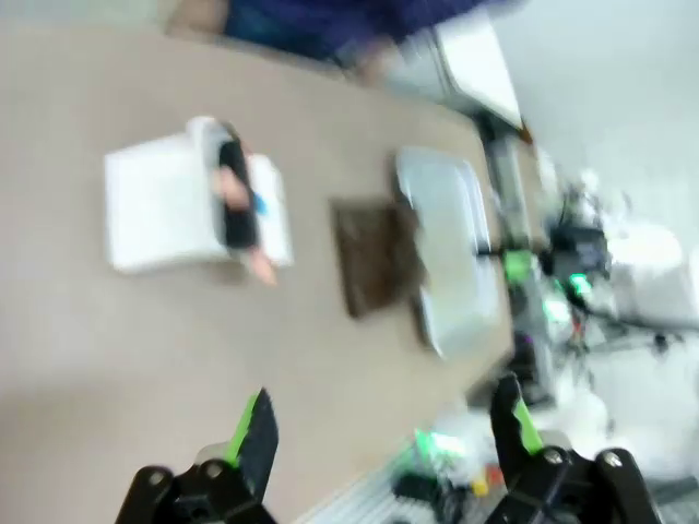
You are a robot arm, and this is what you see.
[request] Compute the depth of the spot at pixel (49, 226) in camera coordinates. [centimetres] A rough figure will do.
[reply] About 26 centimetres.
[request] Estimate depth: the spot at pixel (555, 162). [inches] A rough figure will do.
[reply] About 127 inches.
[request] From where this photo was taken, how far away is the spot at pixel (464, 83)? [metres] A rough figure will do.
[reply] About 0.98 metres.
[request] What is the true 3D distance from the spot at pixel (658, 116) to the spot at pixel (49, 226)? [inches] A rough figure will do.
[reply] About 151 inches.
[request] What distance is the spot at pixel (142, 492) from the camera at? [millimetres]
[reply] About 79 millimetres.
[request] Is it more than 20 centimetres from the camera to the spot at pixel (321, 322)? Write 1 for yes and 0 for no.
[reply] 1
